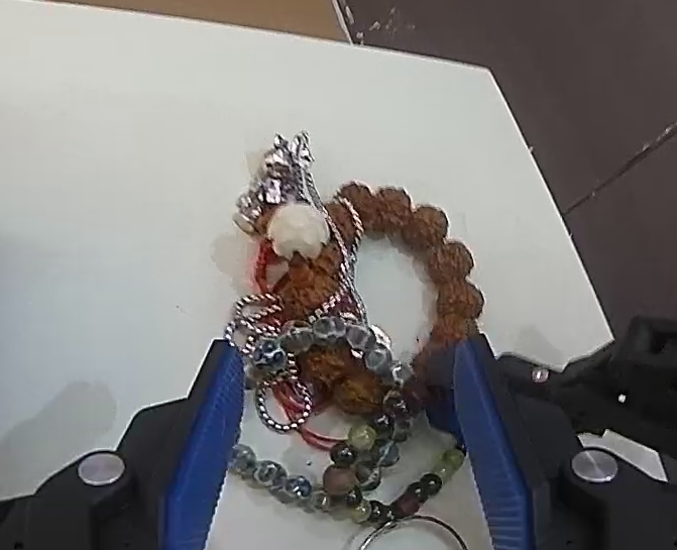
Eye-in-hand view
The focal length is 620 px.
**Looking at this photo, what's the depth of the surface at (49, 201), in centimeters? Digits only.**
19.0

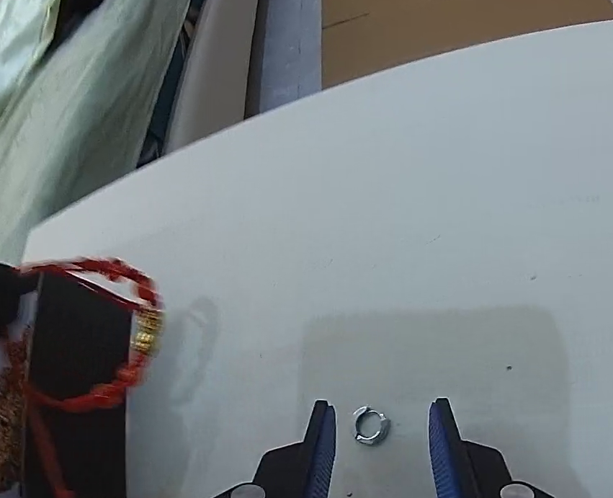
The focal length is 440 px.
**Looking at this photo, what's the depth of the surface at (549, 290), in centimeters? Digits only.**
13.6

